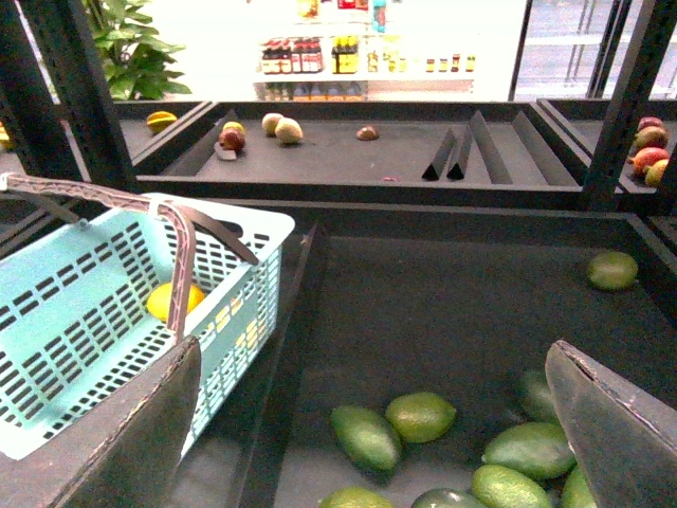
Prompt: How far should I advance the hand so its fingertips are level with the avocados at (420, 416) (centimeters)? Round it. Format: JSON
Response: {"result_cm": 27}

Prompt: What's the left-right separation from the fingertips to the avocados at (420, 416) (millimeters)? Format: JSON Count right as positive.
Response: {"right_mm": 89}

